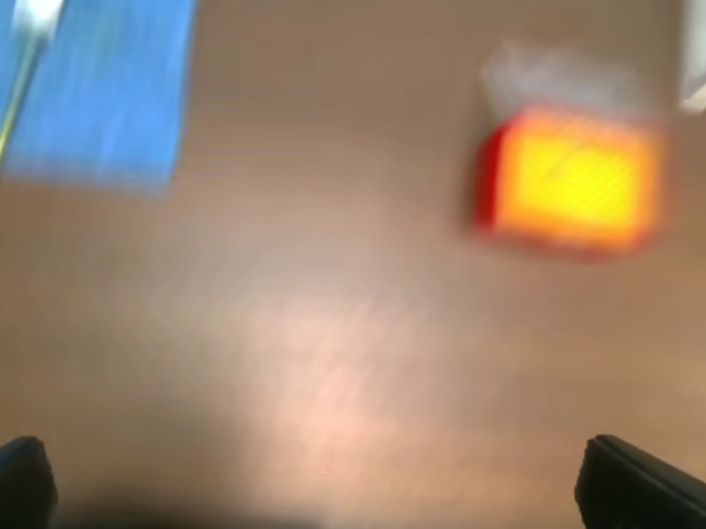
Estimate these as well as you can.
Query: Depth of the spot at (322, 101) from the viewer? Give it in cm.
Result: I'd say 46.9 cm.
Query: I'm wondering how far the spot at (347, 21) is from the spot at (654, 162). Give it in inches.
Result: Somewhere around 12.5 in.
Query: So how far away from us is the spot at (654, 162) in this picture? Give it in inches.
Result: I'd estimate 21.4 in.
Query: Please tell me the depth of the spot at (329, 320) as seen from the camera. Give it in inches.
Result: Maybe 17.4 in.
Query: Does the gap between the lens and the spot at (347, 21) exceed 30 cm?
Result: Yes
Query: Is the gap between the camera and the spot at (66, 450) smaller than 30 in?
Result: Yes
